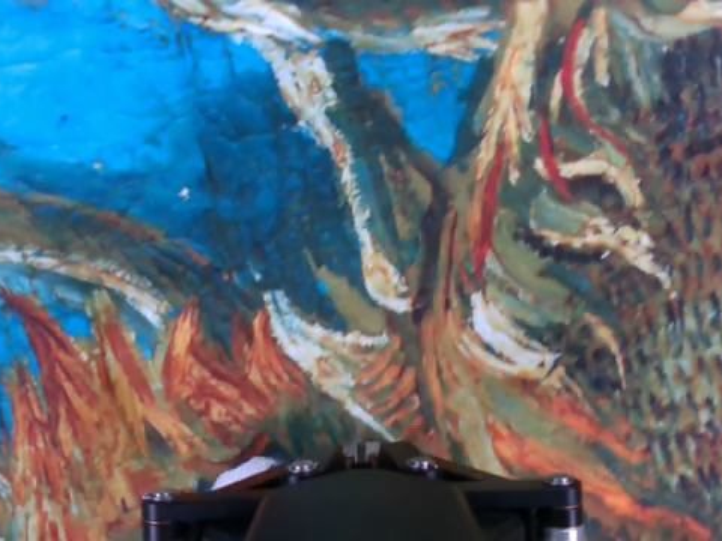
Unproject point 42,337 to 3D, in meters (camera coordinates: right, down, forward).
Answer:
(-0.130, 0.027, 0.280)

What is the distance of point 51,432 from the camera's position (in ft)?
0.929

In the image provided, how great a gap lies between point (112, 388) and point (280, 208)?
10.2cm

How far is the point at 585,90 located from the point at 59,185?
21.4cm

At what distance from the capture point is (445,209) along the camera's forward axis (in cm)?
27.7

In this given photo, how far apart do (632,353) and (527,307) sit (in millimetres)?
49

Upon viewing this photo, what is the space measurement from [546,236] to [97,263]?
0.601 feet

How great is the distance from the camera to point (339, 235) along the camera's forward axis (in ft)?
0.911

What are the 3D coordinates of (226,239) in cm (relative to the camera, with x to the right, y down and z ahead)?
(-5.5, -1.3, 27.8)

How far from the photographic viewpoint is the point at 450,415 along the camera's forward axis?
0.284 meters

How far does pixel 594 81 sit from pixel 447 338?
119mm

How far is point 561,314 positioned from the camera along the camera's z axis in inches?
11.07

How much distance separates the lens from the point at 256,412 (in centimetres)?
28.5

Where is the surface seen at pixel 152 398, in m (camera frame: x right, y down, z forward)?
(-0.087, 0.054, 0.284)

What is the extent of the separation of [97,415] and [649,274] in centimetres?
23.6

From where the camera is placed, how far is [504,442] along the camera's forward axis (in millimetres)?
287

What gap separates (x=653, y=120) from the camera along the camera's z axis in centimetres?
27.4

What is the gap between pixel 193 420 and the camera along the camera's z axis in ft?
0.935
